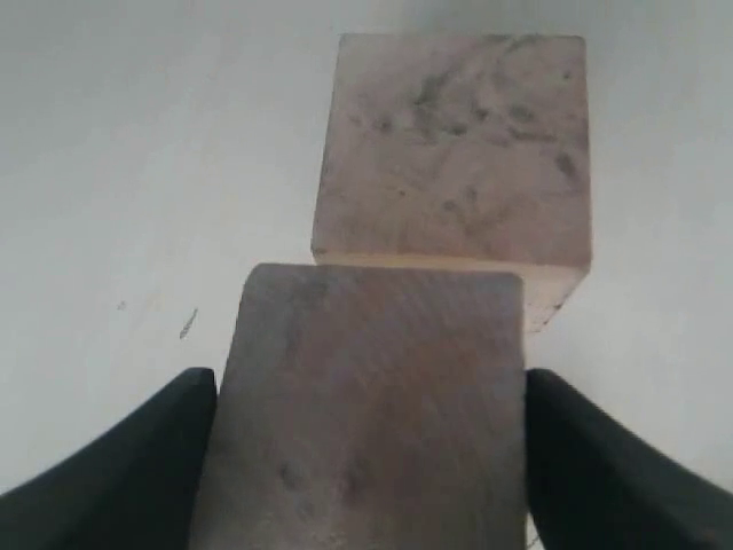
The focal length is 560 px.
Query: farther from camera: the surface at x=431, y=234 or the surface at x=323, y=371?
Result: The surface at x=431, y=234.
Query: please estimate depth for the held cube at pixel x=368, y=401
(in meters)
Result: ~0.105 m.
Query: How far does the camera sit from the surface at x=369, y=150? (in meters)
Result: ~0.164 m.
